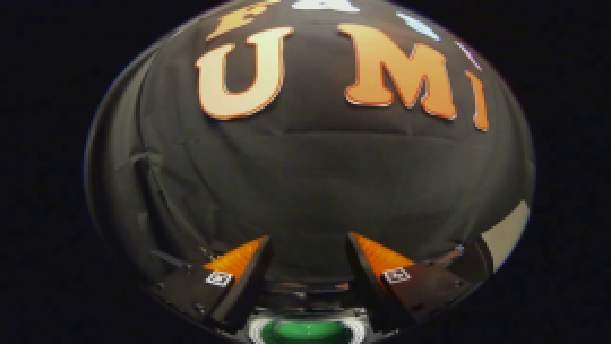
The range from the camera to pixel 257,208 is 48 cm.
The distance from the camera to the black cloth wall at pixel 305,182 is 42 cm.
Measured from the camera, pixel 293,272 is 60 cm away.
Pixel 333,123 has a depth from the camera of 35 cm.
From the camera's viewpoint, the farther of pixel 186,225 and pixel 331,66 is pixel 186,225.
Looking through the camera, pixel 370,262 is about 9 cm away.
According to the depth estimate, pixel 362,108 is 32 cm from the camera.
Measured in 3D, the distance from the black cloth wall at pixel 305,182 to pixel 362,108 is 26 cm.
